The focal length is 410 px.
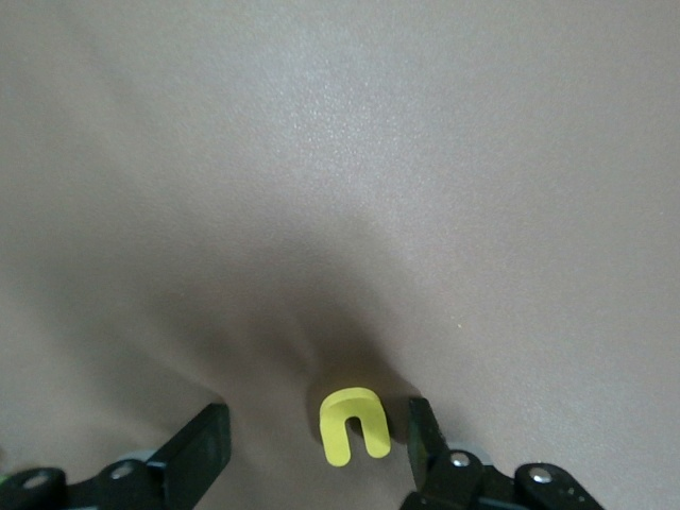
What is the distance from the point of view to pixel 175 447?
0.12m

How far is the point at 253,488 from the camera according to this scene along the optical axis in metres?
0.15

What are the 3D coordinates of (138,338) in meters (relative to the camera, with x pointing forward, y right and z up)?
(0.140, -0.070, -0.027)

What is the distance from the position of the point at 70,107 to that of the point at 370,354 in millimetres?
127

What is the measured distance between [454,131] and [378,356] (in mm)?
82

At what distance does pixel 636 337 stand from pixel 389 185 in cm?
10.9

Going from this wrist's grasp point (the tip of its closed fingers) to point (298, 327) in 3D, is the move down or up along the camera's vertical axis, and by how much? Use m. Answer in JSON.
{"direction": "up", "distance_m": 0.039}

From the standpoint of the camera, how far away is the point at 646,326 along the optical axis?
0.498ft

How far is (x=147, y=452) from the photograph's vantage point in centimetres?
14.5

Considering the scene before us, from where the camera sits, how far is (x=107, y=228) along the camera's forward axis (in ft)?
0.44

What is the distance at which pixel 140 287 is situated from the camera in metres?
0.14

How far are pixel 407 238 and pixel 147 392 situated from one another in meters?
0.10

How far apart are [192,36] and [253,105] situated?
0.092 feet

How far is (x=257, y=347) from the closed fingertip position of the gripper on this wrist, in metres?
0.04

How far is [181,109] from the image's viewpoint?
0.13 metres

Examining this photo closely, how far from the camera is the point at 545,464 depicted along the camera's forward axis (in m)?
0.10

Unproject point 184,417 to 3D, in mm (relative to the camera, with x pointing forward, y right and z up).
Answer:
(144, -56, -56)

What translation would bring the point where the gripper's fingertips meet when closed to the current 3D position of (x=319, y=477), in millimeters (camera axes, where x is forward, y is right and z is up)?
(-14, 1, -18)

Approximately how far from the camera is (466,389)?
0.493 ft

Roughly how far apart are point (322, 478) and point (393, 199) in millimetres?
105

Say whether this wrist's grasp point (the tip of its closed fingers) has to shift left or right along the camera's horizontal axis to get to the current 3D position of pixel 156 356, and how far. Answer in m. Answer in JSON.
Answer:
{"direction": "left", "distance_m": 0.054}

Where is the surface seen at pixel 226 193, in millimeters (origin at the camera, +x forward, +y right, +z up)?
(136, -38, 22)
